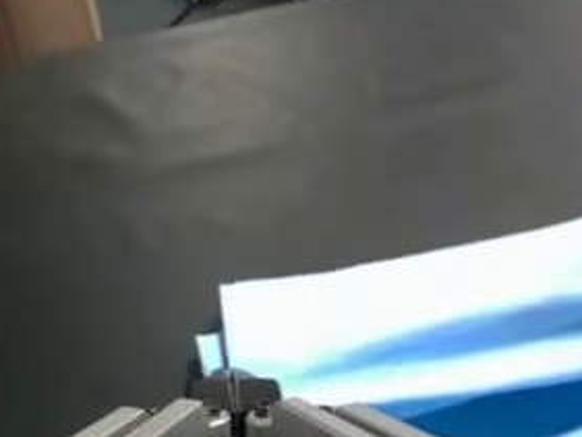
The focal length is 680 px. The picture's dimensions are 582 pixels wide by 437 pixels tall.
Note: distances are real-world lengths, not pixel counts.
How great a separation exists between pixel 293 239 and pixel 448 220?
79 millimetres

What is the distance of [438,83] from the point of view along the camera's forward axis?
454 mm

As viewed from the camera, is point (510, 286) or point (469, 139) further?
point (469, 139)

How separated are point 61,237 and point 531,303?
0.230m

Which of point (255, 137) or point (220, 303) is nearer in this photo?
point (220, 303)

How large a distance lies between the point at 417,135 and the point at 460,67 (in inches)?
3.43

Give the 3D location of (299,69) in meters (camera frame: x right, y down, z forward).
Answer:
(0.004, -0.103, 0.478)

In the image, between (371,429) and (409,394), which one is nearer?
(371,429)

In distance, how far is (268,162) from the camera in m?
0.397

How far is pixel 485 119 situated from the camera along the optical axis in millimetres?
421

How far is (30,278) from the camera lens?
1.084 feet

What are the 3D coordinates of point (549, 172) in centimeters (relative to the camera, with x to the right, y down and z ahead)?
(13.5, -2.4, 38.0)

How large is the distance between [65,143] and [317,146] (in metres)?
0.160

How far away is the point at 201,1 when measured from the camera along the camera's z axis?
2.428m

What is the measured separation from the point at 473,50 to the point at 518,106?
0.074 metres

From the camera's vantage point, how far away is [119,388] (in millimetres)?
280

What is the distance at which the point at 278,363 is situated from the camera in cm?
26.4

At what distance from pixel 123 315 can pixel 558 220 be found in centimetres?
21.7

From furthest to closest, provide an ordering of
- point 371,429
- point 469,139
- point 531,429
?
point 469,139 > point 531,429 > point 371,429

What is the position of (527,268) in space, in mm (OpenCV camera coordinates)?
(92, 20, 284)

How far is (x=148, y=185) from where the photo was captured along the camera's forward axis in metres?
0.386

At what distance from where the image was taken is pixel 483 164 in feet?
1.271

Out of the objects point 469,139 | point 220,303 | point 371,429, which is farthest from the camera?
point 469,139
